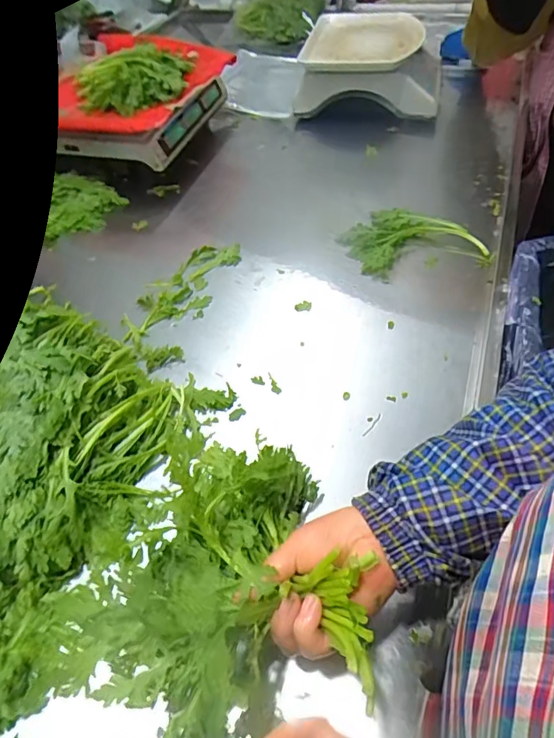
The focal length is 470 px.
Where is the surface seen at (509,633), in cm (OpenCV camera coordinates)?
(9.6, 10.9, 19.5)

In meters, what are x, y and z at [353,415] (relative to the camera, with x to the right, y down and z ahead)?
(0.087, 0.052, 0.536)

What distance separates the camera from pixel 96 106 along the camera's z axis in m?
0.834

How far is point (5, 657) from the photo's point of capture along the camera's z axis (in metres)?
0.396

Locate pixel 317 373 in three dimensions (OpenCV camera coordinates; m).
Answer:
(0.049, 0.006, 0.575)

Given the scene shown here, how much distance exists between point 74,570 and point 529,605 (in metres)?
0.397

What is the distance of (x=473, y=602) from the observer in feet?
0.847

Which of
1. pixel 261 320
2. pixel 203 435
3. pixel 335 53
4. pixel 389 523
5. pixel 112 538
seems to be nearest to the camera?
pixel 389 523

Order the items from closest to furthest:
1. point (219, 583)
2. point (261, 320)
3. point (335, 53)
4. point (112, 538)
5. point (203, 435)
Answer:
1. point (219, 583)
2. point (112, 538)
3. point (203, 435)
4. point (261, 320)
5. point (335, 53)

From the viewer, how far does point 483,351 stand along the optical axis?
23.12 inches

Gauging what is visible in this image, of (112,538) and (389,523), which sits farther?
(112,538)

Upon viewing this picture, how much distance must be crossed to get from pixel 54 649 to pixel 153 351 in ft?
1.110

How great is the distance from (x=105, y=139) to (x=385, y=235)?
49.8cm

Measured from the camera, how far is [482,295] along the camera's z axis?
0.655 m

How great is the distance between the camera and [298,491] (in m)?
0.475

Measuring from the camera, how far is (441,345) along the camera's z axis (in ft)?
1.923

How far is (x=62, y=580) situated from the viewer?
0.439 meters

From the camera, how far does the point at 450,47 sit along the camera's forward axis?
112.3cm

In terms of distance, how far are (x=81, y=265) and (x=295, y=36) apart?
0.941m

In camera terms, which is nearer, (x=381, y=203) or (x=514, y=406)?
(x=514, y=406)

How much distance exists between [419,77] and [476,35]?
123 mm

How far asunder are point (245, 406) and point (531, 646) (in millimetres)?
403

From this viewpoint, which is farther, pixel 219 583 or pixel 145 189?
pixel 145 189
